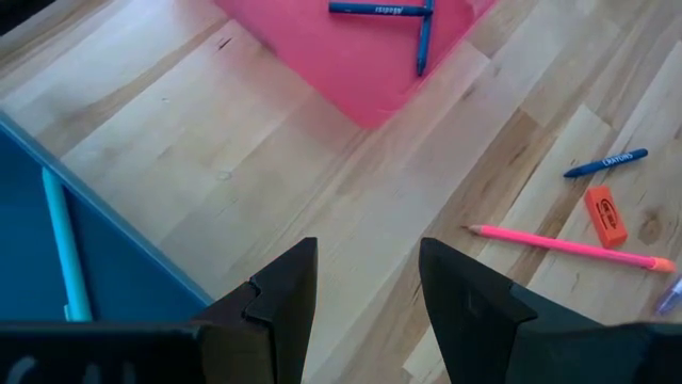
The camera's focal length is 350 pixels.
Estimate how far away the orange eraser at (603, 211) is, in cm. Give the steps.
Real size ≈ 5.0 cm
Edges: (593, 187), (617, 244)
Size in pixels = √((617 − 593)² + (244 − 187)²) = 62 px
Depth = focal length × real size / size in pixels = 350 × 5.0 / 62 = 28.2 cm
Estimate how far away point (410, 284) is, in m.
0.25
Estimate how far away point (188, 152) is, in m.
0.25
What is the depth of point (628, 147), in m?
0.31
